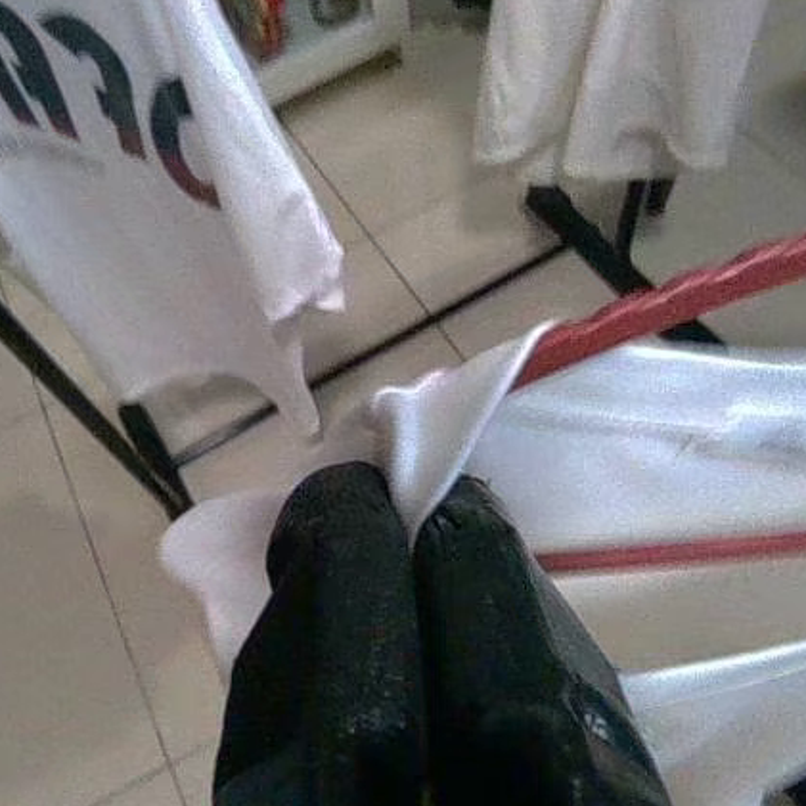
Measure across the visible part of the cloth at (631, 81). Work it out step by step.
Actual size ~ 23.6 cm
Edge pixels: (481, 81), (741, 81)
Apparent size = 741 - 481 = 260 px
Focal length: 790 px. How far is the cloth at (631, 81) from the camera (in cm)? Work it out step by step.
Distance from the camera = focal length * actual size / apparent size = 790 * 23.6 / 260 = 71.7 cm
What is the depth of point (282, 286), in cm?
53.2
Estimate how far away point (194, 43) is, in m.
0.41
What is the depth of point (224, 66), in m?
0.42
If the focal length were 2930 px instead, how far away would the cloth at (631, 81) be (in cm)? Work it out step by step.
Distance from the camera = focal length * actual size / apparent size = 2930 * 23.6 / 260 = 266.0 cm
